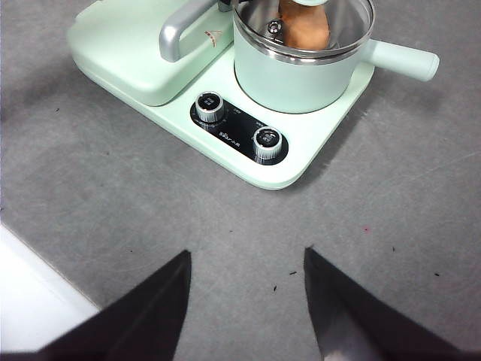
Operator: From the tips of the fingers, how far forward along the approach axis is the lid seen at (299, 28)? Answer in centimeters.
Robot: about 30.1 cm
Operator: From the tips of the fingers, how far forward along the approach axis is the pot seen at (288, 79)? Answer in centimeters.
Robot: about 27.9 cm
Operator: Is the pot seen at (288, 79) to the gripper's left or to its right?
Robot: right
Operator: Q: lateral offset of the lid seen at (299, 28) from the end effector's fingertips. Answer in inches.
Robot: 2.3 in to the right
